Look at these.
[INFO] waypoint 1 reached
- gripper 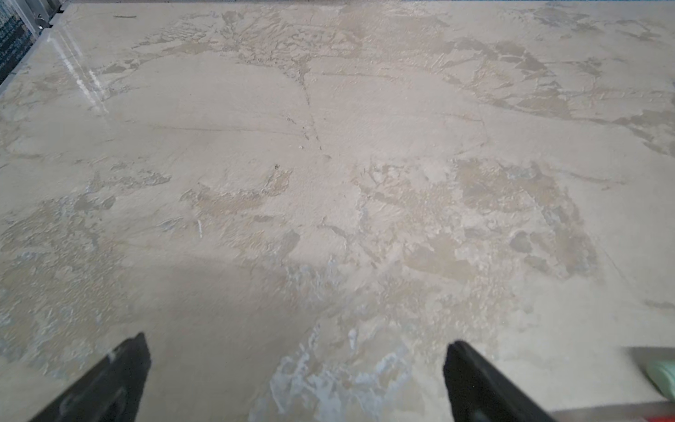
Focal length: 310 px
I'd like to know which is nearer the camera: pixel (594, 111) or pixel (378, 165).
That's pixel (378, 165).
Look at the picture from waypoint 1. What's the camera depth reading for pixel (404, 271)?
It's roughly 186 millimeters from the lens.
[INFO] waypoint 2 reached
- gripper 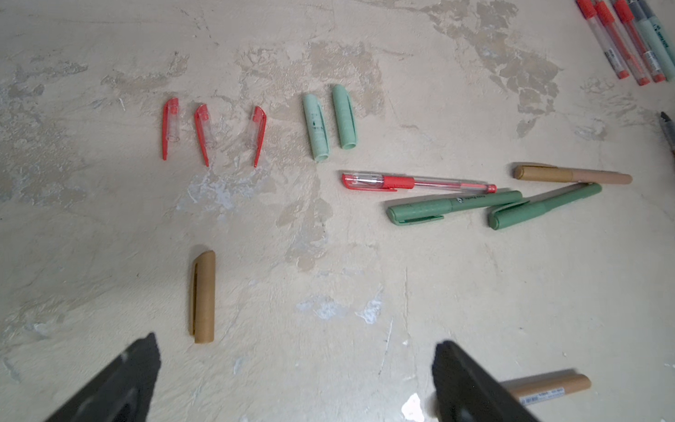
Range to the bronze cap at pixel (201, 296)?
About 212 millimeters from the camera.
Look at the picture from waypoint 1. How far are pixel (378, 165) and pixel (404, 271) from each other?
It comes to 73 millimeters.
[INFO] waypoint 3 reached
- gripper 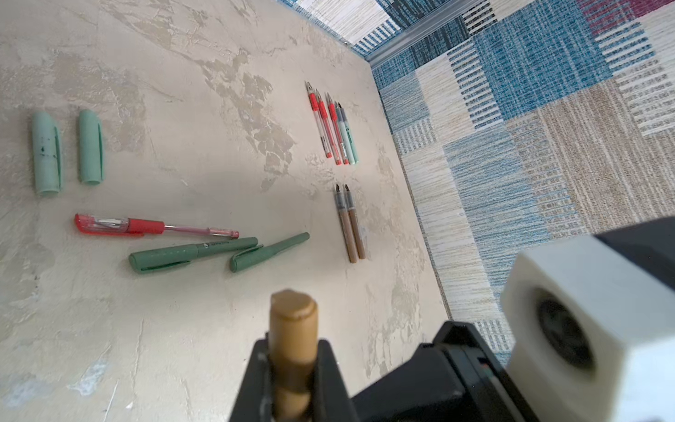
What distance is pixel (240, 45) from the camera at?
About 417 millimeters from the camera.
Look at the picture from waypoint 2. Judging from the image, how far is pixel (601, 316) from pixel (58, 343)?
Roughly 440 millimeters.
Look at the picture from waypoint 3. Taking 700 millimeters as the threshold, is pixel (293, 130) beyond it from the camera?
nope
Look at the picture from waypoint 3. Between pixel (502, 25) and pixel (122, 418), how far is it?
I get 943 millimeters.
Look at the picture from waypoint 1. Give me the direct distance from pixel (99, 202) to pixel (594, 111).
I'd say 380 millimeters.
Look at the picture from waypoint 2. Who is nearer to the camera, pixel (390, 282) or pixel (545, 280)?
Pixel (390, 282).
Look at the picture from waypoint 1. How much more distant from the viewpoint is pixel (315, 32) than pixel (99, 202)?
That's about 119 millimeters.
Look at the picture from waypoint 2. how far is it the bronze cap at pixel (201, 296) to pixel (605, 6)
Just about 574 millimeters.
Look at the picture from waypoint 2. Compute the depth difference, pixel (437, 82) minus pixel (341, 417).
About 95 millimeters further away.
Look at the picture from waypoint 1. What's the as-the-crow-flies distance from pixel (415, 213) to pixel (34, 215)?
Estimated: 241 millimeters.
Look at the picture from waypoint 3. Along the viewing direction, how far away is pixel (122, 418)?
It's 211 millimeters away.
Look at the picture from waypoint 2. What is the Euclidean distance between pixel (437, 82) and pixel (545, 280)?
The distance is about 201 millimeters.
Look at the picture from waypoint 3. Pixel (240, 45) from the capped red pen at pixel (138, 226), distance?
About 299 millimeters.
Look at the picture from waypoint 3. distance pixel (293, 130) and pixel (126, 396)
365 millimeters or so.
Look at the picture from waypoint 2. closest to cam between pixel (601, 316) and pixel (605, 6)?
Going with pixel (601, 316).
